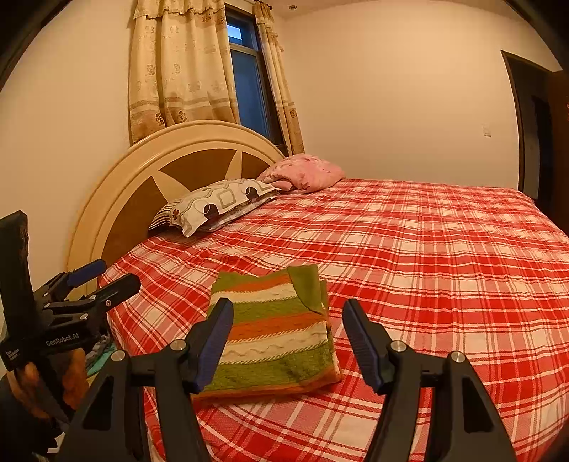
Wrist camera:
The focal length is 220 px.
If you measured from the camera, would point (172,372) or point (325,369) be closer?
point (172,372)
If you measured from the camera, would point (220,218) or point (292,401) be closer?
point (292,401)
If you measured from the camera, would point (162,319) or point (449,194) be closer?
point (162,319)
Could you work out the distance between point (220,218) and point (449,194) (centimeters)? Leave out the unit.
118
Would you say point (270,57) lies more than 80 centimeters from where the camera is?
Yep
